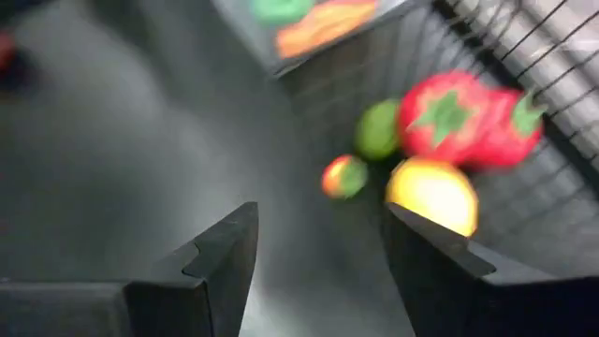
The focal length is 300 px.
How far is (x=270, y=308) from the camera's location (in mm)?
268

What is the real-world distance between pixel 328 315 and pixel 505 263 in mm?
230

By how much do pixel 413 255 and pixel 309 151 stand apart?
23.4 cm

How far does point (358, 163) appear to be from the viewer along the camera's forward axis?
29.4cm

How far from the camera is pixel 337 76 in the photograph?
340mm

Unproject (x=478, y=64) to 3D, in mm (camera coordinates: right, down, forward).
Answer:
(204, -116, 342)

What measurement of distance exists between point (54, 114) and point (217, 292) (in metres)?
0.370

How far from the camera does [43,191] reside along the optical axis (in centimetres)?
30.2

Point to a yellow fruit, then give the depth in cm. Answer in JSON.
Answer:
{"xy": [430, 195], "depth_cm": 24.3}

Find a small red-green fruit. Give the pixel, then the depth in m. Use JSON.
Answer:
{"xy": [343, 176], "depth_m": 0.276}

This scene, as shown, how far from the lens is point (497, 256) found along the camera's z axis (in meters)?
0.067

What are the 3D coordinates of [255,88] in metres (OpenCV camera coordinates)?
(-0.047, -0.086, 0.336)

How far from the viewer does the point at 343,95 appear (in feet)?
1.090

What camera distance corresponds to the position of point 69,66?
13.66 inches

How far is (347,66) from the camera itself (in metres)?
0.343

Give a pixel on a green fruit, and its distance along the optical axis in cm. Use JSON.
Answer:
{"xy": [378, 130], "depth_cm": 26.6}

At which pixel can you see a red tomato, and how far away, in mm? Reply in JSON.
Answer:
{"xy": [443, 113], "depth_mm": 214}

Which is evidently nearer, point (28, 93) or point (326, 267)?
point (326, 267)

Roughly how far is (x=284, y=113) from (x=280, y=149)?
4.1cm

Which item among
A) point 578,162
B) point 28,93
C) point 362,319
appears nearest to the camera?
point 362,319
